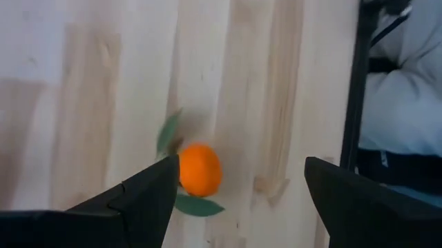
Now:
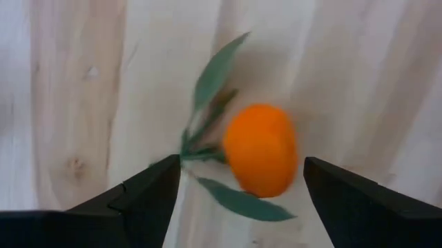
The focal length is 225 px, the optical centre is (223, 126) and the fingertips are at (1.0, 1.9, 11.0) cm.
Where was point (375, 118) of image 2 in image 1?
[266, 146]
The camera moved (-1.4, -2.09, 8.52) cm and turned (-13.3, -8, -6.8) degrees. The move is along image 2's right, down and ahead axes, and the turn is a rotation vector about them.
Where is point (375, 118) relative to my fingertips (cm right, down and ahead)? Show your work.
Same point in image 1: (266, 146)
Lens distortion: small
Corrected for the turn = (266, 146) rotated by (13.3, 8, 6.8) degrees = (300, 100)
Shift in x = 300 − 375 = -75 px
Pixels from centre = 300 − 223 = 77 px
Depth = (focal length × move right − pixels from centre × move ahead) ÷ shift = (225 × (-1.4) − 77 × 8.52) ÷ (-75) = (-315 − 656.04) ÷ (-75) = -971.04 ÷ (-75) = 12.9 cm
Right of the camera ≈ 8.9 cm
Down from the camera ≈ -0.5 cm
Offset = (right, down, depth) − fingertips = (8.9, -0.5, 12.9) − (1.0, 1.9, 11.0) = (7.9, -2.4, 1.9) cm
Between the fingers? no
